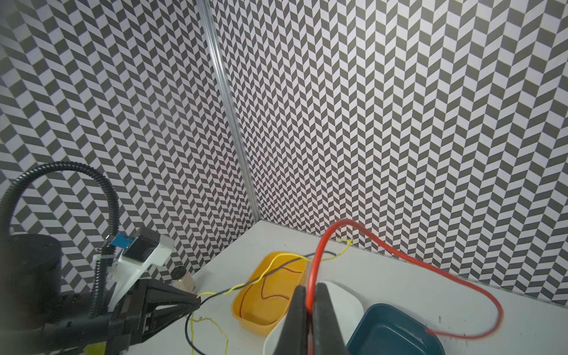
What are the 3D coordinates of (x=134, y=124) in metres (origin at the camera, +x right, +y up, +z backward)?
(-0.522, 0.172, -0.620)

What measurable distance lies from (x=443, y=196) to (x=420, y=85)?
278 millimetres

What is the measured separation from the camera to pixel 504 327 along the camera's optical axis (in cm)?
46.2

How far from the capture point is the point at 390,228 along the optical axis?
66.2 cm

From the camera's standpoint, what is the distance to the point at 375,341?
0.480 m

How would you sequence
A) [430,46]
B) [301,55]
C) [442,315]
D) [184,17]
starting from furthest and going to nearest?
1. [184,17]
2. [301,55]
3. [442,315]
4. [430,46]

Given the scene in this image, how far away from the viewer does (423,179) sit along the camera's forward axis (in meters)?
0.547

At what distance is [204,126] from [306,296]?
86.8 centimetres

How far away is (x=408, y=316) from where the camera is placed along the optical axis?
1.532 ft

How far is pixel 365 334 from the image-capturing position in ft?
1.557

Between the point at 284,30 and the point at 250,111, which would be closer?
the point at 284,30

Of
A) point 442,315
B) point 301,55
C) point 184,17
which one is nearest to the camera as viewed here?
point 442,315

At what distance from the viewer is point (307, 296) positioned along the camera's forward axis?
8.1 cm

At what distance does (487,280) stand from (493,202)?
0.763 ft

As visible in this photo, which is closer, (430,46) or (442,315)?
(430,46)

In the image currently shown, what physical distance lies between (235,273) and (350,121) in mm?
688

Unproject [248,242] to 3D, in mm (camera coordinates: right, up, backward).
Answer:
(-246, -270, -951)

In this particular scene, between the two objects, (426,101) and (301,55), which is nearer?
(426,101)

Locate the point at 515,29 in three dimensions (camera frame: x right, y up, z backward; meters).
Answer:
(0.393, 0.266, -0.360)

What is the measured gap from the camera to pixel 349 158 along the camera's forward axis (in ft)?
2.134

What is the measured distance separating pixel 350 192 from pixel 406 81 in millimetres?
350

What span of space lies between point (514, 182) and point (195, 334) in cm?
92.0

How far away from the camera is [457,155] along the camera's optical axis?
1.584 ft
